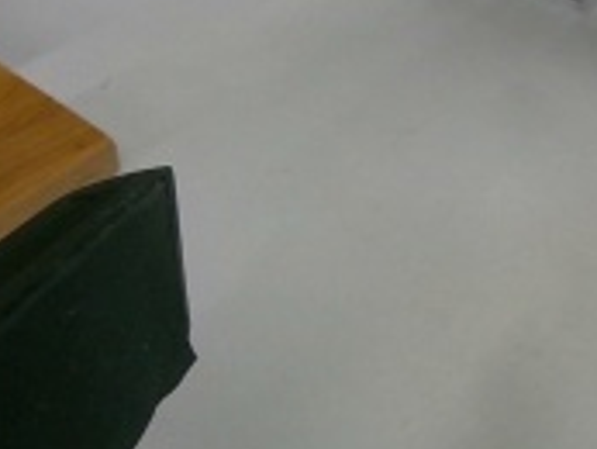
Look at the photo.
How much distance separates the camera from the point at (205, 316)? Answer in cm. 22.7 centimeters
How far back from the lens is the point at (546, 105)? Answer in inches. 11.6 inches
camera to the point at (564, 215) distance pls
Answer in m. 0.255 meters
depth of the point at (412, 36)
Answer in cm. 32.0 centimeters
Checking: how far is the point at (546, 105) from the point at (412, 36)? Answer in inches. 2.7 inches
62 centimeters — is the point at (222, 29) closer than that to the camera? Yes
